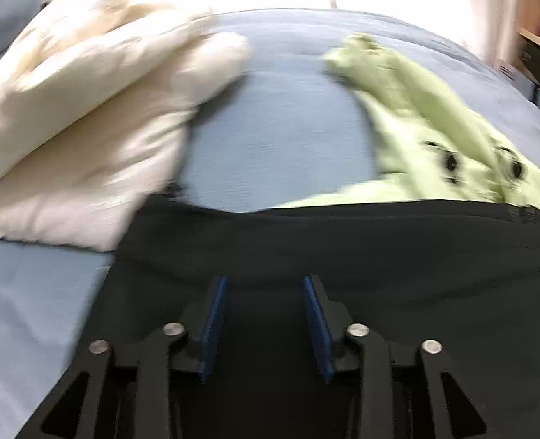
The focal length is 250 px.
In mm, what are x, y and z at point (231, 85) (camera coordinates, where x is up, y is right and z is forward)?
(143, -40, 240)

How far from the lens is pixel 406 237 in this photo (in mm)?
122

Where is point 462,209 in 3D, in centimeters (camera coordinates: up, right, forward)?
(0.6, 12.3, 12.7)

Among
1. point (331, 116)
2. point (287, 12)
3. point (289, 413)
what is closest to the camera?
point (289, 413)

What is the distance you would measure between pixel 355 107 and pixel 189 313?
219mm

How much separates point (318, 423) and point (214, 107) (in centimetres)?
24.5

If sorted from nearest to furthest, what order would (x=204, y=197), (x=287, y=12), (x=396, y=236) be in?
(x=396, y=236) < (x=204, y=197) < (x=287, y=12)

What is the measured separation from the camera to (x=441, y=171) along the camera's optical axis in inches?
6.14

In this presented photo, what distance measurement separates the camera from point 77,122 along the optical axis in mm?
122

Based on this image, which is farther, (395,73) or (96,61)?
(395,73)

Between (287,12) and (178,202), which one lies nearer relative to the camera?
(178,202)

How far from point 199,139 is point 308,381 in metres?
0.182

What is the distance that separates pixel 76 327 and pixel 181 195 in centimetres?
11.6

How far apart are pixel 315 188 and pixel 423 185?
0.251 ft

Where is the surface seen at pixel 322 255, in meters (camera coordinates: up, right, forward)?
(-0.018, 0.026, 0.123)

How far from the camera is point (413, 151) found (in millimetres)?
164

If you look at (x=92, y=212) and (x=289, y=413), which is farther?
(x=92, y=212)

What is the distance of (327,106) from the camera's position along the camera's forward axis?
213mm

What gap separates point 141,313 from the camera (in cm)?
10.9

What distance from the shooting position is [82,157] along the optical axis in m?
0.127

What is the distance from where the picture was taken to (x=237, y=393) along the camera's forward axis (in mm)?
89

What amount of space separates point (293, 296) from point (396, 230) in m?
0.065

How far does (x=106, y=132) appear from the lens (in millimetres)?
134
